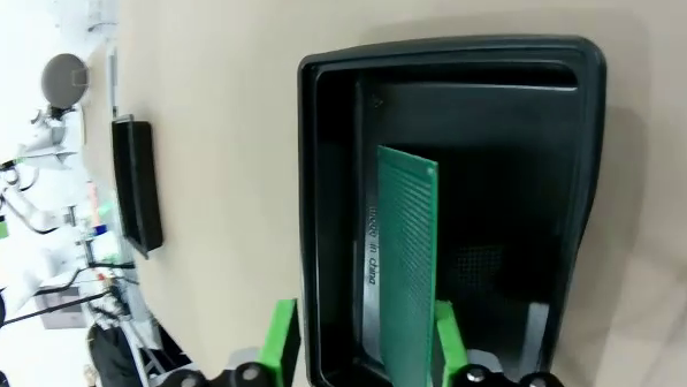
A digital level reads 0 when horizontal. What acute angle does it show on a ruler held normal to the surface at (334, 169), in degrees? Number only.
7

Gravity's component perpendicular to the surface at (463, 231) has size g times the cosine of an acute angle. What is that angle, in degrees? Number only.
2

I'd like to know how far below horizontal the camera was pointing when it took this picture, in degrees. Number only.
41

